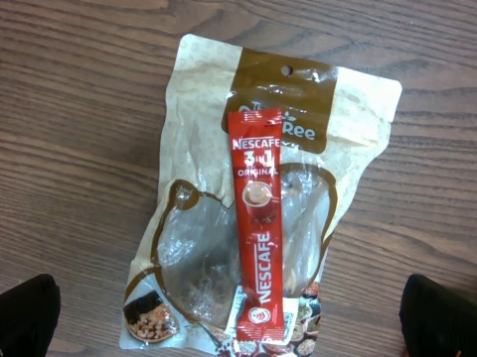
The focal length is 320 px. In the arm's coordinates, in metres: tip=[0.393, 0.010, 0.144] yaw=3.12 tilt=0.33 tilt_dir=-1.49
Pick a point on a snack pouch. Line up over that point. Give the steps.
Snack pouch: at (335, 102)
Spot straight below the gripper: (229, 206)
Gap right in the picture: about 0.071 m
Gap up in the picture: about 0.070 m
Picture right, in the arm's axes = (cos(yaw), sin(yaw)) = (cos(3.12), sin(3.12)) = (-1.000, 0.022)
Picture up, in the arm's axes = (-sin(yaw), cos(yaw)) = (-0.022, -1.000)
Move = gap right * picture right + gap up * picture up = 0.071 * (-1.000, 0.022) + 0.070 * (-0.022, -1.000) = (-0.073, -0.068) m
New position = tip + move = (0.393, 0.010) + (-0.073, -0.068) = (0.320, -0.058) m
Length of the move = sqrt((-0.073)^2 + (-0.068)^2) = 0.100 m
Lined up already (within 0.02 m)? 0.100 >= 0.02, so no
